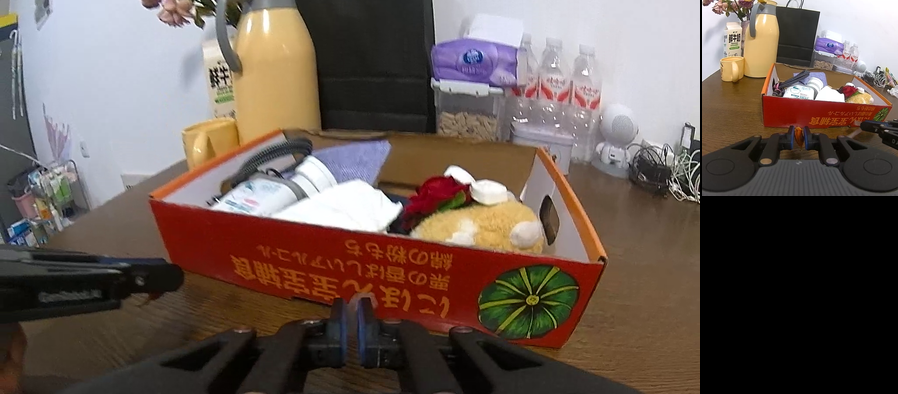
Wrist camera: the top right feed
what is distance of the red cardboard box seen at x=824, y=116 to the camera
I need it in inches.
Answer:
Looks like 8.1 in.
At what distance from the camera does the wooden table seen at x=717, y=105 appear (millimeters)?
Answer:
I'd estimate 229 mm.
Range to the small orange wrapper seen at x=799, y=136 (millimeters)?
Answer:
132 mm, roughly.
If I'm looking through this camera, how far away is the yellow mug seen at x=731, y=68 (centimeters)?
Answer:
About 32.5 cm from the camera.
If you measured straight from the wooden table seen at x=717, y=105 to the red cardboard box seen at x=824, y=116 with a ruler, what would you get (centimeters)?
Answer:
About 25.6 cm.
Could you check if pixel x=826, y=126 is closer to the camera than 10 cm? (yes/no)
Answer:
No.
